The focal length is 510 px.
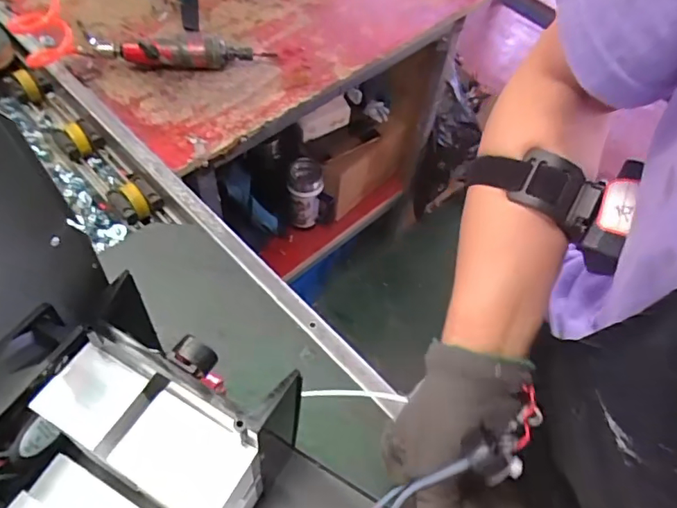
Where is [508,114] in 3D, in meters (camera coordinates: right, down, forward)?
(0.110, -0.091, 0.335)

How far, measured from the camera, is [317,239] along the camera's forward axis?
122.2 cm

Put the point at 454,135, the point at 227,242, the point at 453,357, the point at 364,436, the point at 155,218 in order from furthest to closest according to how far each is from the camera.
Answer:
the point at 454,135
the point at 155,218
the point at 227,242
the point at 364,436
the point at 453,357

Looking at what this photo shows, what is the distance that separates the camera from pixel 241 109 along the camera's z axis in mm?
724

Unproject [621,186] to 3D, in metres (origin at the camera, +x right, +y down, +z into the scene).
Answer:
(0.173, -0.041, 0.319)

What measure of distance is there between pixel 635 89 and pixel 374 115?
101.9cm

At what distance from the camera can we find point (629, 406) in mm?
246

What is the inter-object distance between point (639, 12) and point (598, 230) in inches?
4.88

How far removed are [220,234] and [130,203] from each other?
141 millimetres

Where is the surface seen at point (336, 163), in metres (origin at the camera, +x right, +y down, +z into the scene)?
(-0.005, -0.209, 1.184)

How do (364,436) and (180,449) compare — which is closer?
(180,449)

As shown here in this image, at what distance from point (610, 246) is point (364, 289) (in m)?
1.24

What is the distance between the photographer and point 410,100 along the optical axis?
1.21 meters

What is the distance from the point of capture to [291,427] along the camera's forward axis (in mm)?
444

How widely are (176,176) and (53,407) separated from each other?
0.38 meters

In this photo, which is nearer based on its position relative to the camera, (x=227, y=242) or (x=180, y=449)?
(x=180, y=449)

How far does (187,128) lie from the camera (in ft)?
2.28

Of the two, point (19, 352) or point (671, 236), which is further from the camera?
point (19, 352)

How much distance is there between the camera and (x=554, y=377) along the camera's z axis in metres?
0.31

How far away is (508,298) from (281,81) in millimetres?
575

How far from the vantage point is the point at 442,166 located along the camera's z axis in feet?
4.43

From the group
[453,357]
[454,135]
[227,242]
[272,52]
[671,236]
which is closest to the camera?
[671,236]

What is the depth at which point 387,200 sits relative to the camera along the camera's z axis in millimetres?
1351
